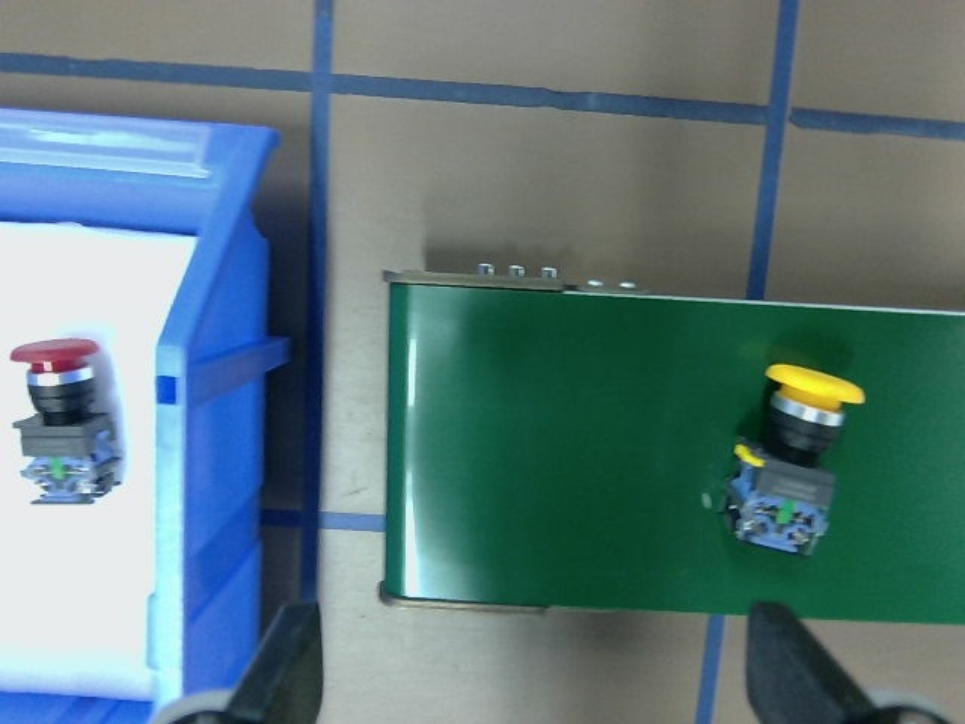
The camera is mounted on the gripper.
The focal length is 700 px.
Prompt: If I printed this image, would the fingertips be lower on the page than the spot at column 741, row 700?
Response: No.

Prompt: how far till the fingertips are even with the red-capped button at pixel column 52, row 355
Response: About 18.5 cm.

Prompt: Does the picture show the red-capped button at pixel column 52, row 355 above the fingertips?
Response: Yes.

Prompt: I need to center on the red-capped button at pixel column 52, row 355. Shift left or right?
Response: Left.

